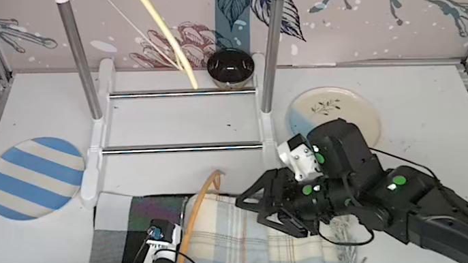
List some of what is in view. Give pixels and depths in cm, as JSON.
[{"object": "blue cream striped round mat", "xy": [30, 178], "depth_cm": 103.6}]
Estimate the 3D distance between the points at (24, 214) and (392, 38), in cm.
95.9
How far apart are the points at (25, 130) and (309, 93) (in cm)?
65.5
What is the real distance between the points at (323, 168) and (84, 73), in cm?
52.5
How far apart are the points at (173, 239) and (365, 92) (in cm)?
66.8
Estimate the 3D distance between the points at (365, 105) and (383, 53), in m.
0.20
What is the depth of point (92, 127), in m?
1.08
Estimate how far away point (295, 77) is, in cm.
121.9
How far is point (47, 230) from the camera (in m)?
0.96
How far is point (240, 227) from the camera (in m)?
0.90
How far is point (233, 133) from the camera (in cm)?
109.8
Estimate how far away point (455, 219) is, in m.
0.53
